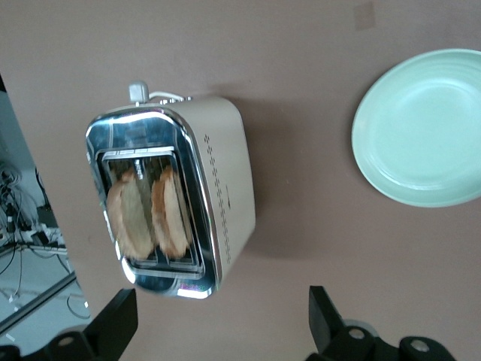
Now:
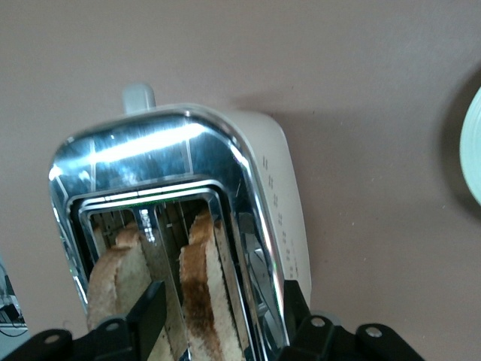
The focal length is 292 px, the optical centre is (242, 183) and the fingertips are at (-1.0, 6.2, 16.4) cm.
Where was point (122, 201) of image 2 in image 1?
[125, 155]
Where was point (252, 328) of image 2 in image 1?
[194, 230]
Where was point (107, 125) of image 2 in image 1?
[118, 111]
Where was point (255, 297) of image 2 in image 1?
[195, 213]
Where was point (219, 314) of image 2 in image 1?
[173, 218]
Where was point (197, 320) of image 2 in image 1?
[158, 217]
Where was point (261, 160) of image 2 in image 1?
[202, 137]
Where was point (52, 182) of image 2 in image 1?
[86, 140]
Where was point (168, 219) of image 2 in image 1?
[152, 166]
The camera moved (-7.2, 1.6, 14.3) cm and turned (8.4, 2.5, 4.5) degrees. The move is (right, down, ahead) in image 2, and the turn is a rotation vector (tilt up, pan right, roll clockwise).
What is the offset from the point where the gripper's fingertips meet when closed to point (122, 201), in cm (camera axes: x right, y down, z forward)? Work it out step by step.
In image 1: (125, 155)
Lens distortion: small
With the camera's turn undone = (125, 155) rotated by (-8.4, -2.5, -4.5) degrees = (110, 208)
Shift in x = 110 − 122 = -12 px
Pixels from centre = 110 − 242 = -132 px
Depth = (focal length × move right − pixels from centre × move ahead) ÷ shift = (292 × (-7.2) − (-132) × 14.3) ÷ (-12) = (-2102.4 − (-1887.6)) ÷ (-12) = -214.8 ÷ (-12) = 17.9 cm
Right of the camera = (x − centre x) × depth ÷ focal length = (122 − 242) × 17.9 ÷ 292 = -7.4 cm
Down from the camera = (y − centre y) × depth ÷ focal length = (201 − 183) × 17.9 ÷ 292 = 1.1 cm
From the fingertips = (right, down, depth) − fingertips = (-7.4, 1.1, 17.9) − (-1.0, 6.2, 16.4) = (-6.4, -5.1, 1.5) cm
If I closed now, would that point be between the fingertips? no
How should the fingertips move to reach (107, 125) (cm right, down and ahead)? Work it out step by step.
In image 1: (118, 111)
Lens distortion: small
With the camera's turn undone = (118, 111) rotated by (-8.4, -2.5, -4.5) degrees = (102, 164)
Shift in y = 164 − 125 = 39 px
Pixels from centre = 164 − 183 = -19 px
Depth = (focal length × move down − pixels from centre × move ahead) ÷ shift = (292 × 1.6 − (-19) × 14.3) ÷ 39 = (467.2 − (-271.7)) ÷ 39 = 738.9 ÷ 39 = 18.9 cm
Right of the camera = (x − centre x) × depth ÷ focal length = (107 − 242) × 18.9 ÷ 292 = -8.7 cm
Down from the camera = (y − centre y) × depth ÷ focal length = (125 − 183) × 18.9 ÷ 292 = -3.8 cm
From the fingertips = (right, down, depth) − fingertips = (-8.7, -3.8, 18.9) − (-1.0, 6.2, 16.4) = (-7.7, -10.0, 2.5) cm
If I closed now, would that point be between the fingertips? no
